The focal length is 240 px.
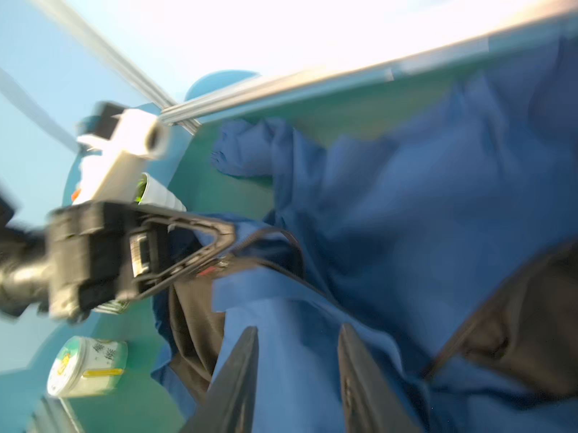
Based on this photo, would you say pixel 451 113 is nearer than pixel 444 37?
Yes

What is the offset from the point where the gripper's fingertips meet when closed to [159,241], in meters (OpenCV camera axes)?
(-0.099, -0.027, 0.091)

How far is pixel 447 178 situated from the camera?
23.1 centimetres

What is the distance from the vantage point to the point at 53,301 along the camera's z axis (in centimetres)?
15.1

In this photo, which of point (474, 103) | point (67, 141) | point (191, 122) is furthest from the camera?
point (191, 122)

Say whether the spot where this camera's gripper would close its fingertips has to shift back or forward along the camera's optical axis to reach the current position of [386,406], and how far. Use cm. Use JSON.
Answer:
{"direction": "back", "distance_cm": 3.6}

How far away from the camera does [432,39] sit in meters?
0.33

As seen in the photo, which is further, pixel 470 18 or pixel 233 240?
pixel 470 18

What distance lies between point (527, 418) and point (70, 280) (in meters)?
0.31

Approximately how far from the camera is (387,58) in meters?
0.36

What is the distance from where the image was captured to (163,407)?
0.40 metres

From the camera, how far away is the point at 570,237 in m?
0.20

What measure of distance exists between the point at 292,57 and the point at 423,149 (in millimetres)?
357

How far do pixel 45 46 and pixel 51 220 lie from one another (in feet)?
2.11

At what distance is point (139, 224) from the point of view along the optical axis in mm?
181

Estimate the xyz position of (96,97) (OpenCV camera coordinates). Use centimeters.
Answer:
(-48.8, -28.3, 60.6)

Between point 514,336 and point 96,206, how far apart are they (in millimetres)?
323

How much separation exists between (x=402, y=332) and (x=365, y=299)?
4.4cm

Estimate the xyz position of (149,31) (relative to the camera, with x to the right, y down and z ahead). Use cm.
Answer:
(-31.7, -39.7, 53.5)

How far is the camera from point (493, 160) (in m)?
0.21

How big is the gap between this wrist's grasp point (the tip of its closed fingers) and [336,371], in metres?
0.09

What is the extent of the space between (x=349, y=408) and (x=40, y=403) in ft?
2.65

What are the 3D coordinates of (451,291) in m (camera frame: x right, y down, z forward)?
(0.141, 0.060, 0.212)

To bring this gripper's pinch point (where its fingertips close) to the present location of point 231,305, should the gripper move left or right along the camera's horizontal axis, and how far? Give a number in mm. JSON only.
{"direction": "left", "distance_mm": 43}

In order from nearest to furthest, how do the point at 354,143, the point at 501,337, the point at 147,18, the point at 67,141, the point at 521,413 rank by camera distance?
the point at 521,413 < the point at 501,337 < the point at 354,143 < the point at 147,18 < the point at 67,141

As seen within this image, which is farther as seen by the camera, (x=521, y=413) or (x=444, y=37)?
(x=444, y=37)

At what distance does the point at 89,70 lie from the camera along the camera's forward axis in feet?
1.93
